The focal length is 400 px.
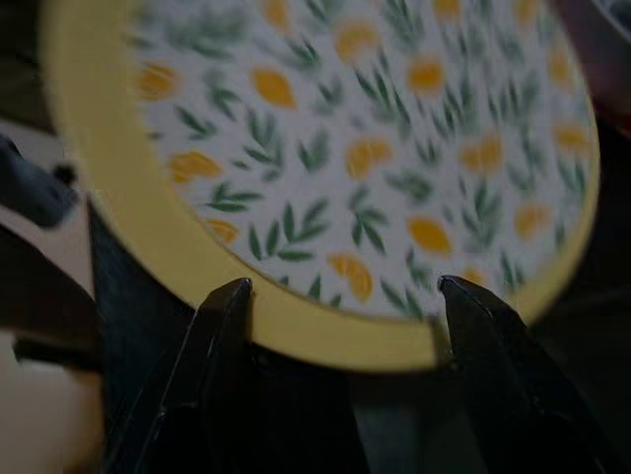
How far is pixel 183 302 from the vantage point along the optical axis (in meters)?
0.108

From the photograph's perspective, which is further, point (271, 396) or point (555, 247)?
point (555, 247)

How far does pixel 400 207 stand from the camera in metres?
0.147

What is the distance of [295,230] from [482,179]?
8.7 centimetres

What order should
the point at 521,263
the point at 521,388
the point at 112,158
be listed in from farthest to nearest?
the point at 521,263 > the point at 112,158 > the point at 521,388

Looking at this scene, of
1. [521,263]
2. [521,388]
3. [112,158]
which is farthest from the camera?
[521,263]

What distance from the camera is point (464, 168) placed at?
0.536ft

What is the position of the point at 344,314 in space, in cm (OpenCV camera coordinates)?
(0.9, 2.5, 12.1)

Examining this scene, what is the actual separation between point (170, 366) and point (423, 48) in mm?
157

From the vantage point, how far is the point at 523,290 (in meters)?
0.147

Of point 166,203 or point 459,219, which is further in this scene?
point 459,219

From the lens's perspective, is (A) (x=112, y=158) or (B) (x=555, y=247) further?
(B) (x=555, y=247)

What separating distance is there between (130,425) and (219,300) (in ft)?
0.118

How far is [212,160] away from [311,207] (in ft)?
0.112

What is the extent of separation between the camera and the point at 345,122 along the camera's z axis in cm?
14.9

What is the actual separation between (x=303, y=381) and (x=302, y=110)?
92 mm

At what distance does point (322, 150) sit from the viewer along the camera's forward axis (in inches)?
5.63

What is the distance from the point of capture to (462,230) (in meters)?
0.153

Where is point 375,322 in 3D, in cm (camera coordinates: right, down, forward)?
(1.8, 2.8, 12.5)

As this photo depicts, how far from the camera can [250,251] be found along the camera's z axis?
0.385 feet

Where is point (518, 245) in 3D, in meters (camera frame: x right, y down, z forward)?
(0.079, 0.005, 0.156)

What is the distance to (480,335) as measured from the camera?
0.290ft

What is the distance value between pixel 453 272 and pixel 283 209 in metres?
0.065
